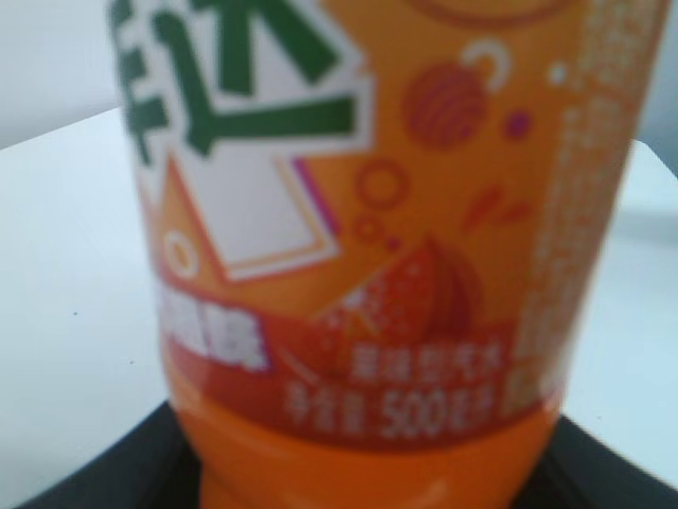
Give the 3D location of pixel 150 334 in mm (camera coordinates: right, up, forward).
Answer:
(-117, -61, 326)

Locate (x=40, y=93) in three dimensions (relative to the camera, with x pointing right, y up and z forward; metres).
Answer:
(-0.330, 0.159, 0.582)

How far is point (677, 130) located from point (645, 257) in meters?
0.342

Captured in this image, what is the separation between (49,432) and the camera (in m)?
0.263

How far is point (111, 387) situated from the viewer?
11.39 inches

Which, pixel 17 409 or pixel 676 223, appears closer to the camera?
pixel 17 409

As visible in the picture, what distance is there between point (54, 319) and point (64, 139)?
11.81 inches

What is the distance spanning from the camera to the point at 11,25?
0.530 m

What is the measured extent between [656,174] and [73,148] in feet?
1.999

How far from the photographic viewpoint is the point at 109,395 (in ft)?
0.935

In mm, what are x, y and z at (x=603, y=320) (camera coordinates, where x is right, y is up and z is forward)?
(178, -56, 354)

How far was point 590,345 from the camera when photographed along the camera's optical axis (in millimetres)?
334

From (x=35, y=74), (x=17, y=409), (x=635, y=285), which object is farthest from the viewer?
(x=35, y=74)

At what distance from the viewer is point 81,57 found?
600 millimetres

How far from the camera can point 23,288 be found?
13.98 inches

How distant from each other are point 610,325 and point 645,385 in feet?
0.176

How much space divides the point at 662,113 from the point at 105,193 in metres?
0.651

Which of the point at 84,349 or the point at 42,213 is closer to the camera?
the point at 84,349

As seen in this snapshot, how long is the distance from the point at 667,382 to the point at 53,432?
1.107 ft

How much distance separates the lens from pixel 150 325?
1.094 feet

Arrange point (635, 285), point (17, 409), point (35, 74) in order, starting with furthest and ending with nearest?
1. point (35, 74)
2. point (635, 285)
3. point (17, 409)

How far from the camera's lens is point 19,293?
0.351 m
